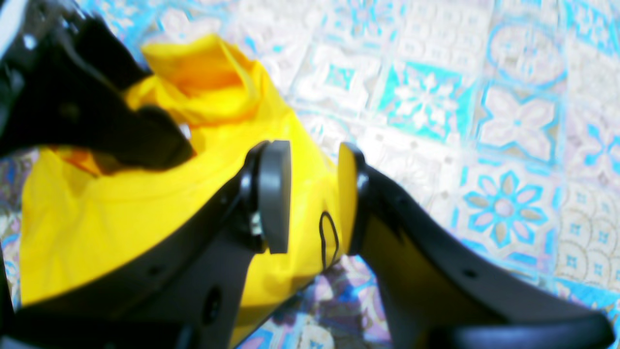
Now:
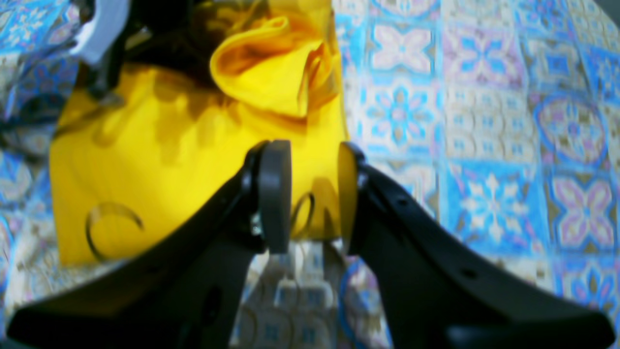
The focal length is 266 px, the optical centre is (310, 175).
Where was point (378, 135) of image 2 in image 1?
[477, 230]
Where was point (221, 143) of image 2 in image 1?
[310, 219]
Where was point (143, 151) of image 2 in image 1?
hidden
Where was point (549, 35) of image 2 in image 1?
out of view
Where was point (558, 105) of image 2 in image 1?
out of view
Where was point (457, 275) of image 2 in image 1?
on the gripper
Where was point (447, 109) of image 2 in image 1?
[563, 213]
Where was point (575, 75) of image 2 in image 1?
out of view
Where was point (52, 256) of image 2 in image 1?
hidden
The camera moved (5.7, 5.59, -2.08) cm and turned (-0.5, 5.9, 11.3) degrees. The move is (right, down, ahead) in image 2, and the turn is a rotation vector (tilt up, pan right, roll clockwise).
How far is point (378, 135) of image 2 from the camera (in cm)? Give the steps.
In image 1: (477, 230)
Lens distortion: small
Corrected for the turn = (477, 230) rotated by (0.5, -5.9, -11.3) degrees = (448, 195)
Disparity in x = 448 - 378 = 70 px
Pixels from centre = 448 - 310 = 138 px
Depth = (focal length * move right - pixels from centre * move ahead) / disparity = (266 * 5.7 - 138 * (-2.08)) / 70 = (1516.2 - (-287.04)) / 70 = 1803.24 / 70 = 25.8 cm
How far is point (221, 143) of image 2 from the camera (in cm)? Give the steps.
In image 1: (310, 219)
Lens distortion: small
Corrected for the turn = (310, 219) rotated by (0.5, -5.9, -11.3) degrees = (291, 219)
Disparity in y = 219 - 143 = 76 px
Pixels from centre = 219 - 175 = 44 px
Depth = (focal length * move down - pixels from centre * move ahead) / disparity = (266 * 5.59 - 44 * (-2.08)) / 76 = (1486.94 - (-91.52)) / 76 = 1578.46 / 76 = 20.8 cm
